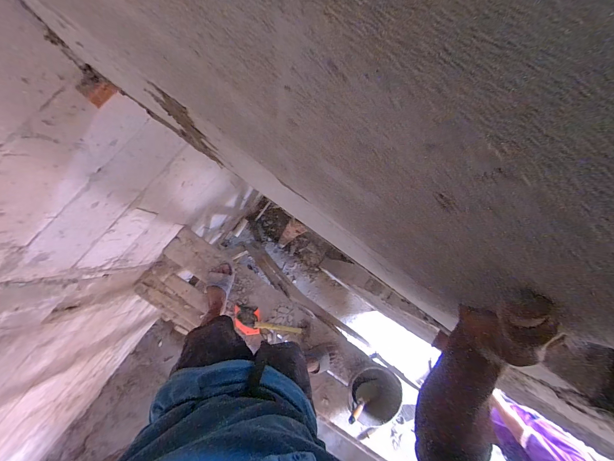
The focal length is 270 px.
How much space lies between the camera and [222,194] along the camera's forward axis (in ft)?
5.19

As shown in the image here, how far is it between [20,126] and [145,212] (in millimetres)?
544

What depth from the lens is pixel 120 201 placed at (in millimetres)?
792

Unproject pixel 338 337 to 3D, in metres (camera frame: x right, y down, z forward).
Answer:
(0.160, 0.565, 1.430)

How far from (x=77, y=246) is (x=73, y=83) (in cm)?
49.1

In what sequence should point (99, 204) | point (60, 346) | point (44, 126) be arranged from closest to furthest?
1. point (44, 126)
2. point (99, 204)
3. point (60, 346)

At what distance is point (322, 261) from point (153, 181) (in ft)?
6.34

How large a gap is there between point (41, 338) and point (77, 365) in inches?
27.27

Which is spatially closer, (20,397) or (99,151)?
(99,151)

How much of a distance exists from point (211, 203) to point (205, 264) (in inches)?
14.74

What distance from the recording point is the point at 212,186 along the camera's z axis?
1.35m

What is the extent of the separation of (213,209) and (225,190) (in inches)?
6.16

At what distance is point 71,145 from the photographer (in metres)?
0.54

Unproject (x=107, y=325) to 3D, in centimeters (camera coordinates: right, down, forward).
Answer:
(-108.4, 51.7, 146.4)

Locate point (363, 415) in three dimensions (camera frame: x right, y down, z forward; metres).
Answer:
(0.266, 0.885, 1.298)

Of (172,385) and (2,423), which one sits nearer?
(172,385)

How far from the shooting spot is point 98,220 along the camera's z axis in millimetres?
767

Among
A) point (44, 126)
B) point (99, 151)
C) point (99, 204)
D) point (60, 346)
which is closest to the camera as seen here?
point (44, 126)

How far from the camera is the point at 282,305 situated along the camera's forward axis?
139.2cm

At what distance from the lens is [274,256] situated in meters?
2.68

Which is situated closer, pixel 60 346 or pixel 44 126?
pixel 44 126

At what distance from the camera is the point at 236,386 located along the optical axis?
48.9 cm

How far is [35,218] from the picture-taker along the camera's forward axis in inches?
23.00
